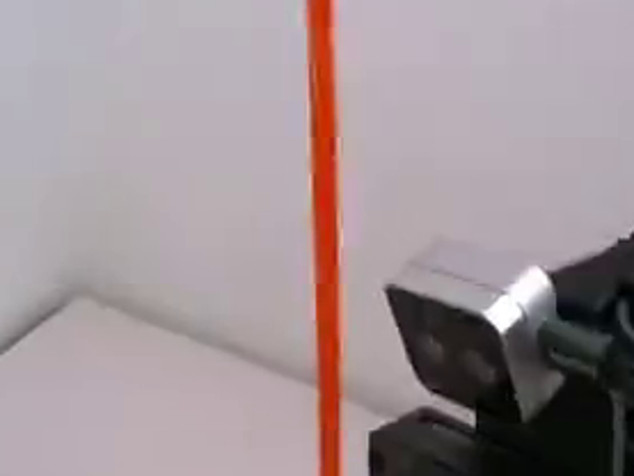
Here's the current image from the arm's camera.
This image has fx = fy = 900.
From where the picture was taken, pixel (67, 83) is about 86.3cm away.
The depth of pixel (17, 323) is 91.4cm.
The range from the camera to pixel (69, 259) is 99.5cm.
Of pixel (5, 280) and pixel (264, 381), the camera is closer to pixel (5, 280).
